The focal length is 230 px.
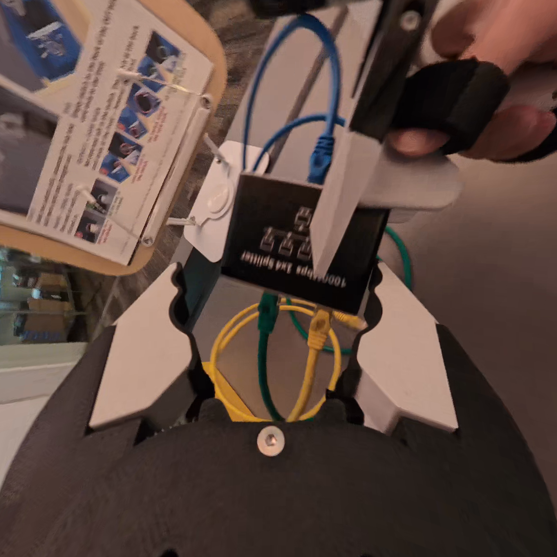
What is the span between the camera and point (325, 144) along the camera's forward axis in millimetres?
127

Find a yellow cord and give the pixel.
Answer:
(318, 328)

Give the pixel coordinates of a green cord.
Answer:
(267, 313)

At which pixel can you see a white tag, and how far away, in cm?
(217, 208), 45.5 cm

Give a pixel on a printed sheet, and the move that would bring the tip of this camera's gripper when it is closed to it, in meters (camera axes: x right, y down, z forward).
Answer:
(105,135), offset (-0.202, -0.153, 0.121)

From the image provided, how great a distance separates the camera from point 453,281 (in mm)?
227

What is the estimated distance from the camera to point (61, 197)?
0.28m

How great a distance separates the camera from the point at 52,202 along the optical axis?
279 millimetres

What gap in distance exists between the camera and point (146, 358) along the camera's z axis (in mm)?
73

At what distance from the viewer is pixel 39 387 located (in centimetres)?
246.8

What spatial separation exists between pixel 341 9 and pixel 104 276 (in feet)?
11.29

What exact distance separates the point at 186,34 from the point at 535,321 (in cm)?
45.1

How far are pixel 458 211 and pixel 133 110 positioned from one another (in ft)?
1.23

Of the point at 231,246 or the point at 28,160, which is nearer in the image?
the point at 231,246

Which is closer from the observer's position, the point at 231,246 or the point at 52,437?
the point at 52,437

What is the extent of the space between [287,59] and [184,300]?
1.690ft

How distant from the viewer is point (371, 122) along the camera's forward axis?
0.301 feet

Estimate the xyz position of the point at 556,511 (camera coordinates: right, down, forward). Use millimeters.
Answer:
(201, 168, 169)

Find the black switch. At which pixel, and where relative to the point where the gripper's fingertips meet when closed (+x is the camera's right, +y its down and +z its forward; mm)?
(289, 238), offset (6, -7, -26)

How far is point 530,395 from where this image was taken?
0.610 ft

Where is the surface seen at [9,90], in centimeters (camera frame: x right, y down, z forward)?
(-26.7, -18.6, 23.2)

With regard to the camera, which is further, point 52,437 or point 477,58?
point 477,58
